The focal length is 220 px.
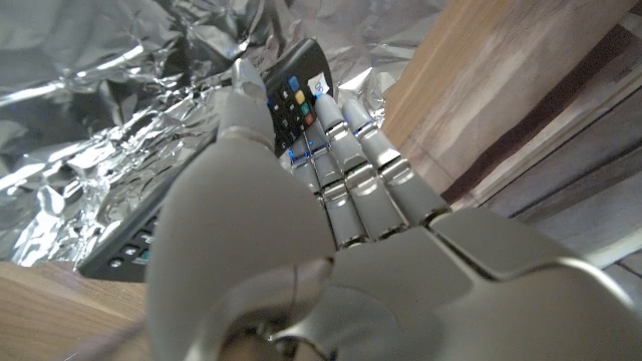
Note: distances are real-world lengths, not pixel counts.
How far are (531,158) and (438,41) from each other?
0.872 ft

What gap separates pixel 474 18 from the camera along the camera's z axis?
31.2 cm

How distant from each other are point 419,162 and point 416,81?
270 mm

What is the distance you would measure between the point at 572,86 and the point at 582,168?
0.374 ft

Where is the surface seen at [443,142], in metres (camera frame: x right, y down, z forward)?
(0.290, -0.091, 0.508)

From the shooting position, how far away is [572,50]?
1.038ft

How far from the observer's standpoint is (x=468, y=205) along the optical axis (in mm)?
508

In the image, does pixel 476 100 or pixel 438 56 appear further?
pixel 476 100

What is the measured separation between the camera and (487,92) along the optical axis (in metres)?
0.41

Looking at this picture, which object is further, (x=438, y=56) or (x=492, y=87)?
(x=492, y=87)

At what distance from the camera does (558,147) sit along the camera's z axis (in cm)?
35.4

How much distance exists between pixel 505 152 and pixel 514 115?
0.206 ft

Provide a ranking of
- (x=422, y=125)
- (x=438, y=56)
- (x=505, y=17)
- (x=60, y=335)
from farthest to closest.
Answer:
(x=422, y=125)
(x=505, y=17)
(x=438, y=56)
(x=60, y=335)

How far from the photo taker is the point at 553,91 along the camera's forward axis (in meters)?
0.34

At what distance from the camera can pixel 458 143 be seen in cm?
48.3

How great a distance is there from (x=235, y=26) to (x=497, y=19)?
0.45 meters

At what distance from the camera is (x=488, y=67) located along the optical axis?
15.87 inches

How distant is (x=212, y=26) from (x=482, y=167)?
1.728 feet

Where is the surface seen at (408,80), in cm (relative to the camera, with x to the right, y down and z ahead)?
(13.4, -14.1, 32.4)

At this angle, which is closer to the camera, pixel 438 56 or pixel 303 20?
pixel 303 20

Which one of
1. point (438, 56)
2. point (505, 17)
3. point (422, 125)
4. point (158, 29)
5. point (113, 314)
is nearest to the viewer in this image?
point (158, 29)

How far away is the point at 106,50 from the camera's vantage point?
0.10 meters

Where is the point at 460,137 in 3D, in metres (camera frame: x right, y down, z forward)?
(0.309, -0.095, 0.476)
